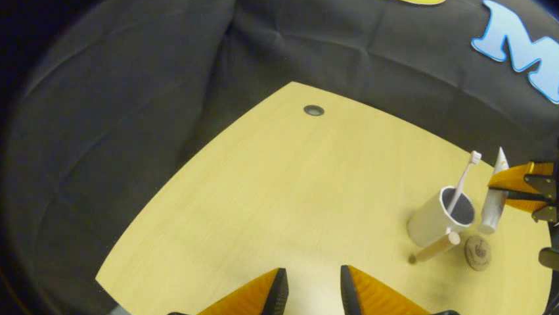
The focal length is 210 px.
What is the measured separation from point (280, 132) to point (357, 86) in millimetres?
401

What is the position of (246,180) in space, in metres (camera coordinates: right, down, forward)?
(-0.065, 0.049, 0.403)

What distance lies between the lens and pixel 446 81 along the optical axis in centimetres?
48.8

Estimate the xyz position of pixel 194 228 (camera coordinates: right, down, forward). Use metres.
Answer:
(-0.152, 0.133, 0.325)

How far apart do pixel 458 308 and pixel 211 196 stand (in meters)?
0.54

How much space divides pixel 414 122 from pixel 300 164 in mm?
517

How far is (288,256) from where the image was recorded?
11.28 inches

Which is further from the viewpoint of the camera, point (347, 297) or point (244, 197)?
point (244, 197)

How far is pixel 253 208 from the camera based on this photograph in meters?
0.36

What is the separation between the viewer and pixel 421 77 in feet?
1.76

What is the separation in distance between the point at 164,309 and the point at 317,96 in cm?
74.7

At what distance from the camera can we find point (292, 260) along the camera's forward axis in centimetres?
28.2

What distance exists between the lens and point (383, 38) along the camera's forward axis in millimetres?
529

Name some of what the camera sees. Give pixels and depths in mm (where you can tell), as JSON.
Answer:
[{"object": "desktop", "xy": [285, 203], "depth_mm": 362}, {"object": "white cup", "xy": [440, 218], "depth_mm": 243}, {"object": "coaster", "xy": [477, 253], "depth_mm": 248}, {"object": "toothbrush", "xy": [464, 175]}, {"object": "toothpaste", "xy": [494, 194]}]

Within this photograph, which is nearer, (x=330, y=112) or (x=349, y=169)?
(x=349, y=169)

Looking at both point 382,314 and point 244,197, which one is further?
point 244,197

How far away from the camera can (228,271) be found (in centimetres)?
27.0

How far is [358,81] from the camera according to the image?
0.68m
